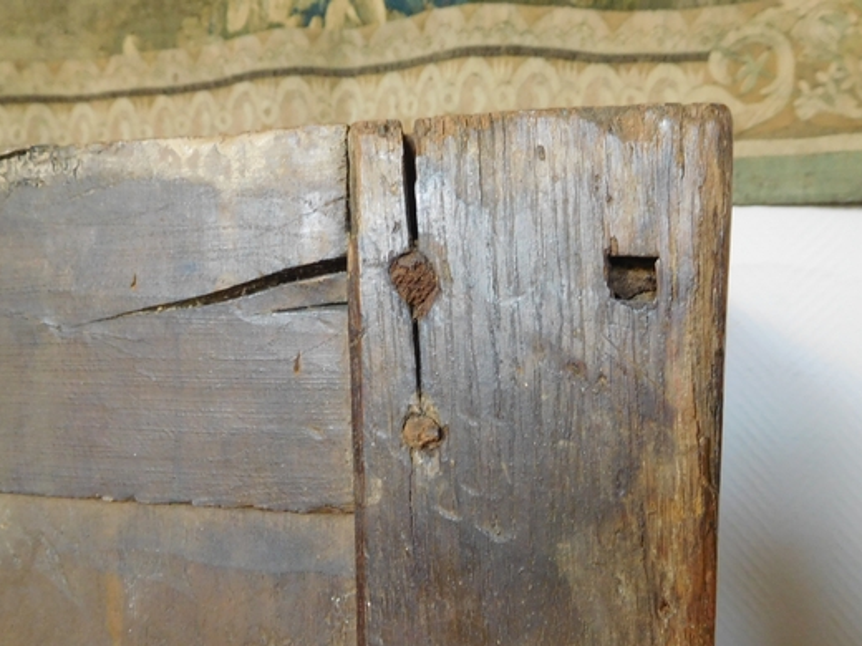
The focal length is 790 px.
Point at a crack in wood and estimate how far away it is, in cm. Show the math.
Position in the image: (246, 289)
Edges: (77, 325), (345, 269)
Span in pixels = √((345 - 77)² + (325 - 269)²) = 274 px
Physical span ≈ 5.8 cm
Depth = focal length × physical span / span in pixels = 790 × 5.8 / 274 = 16.7 cm
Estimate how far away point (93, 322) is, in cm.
18.0
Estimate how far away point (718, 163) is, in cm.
14.6
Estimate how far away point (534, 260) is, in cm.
15.2
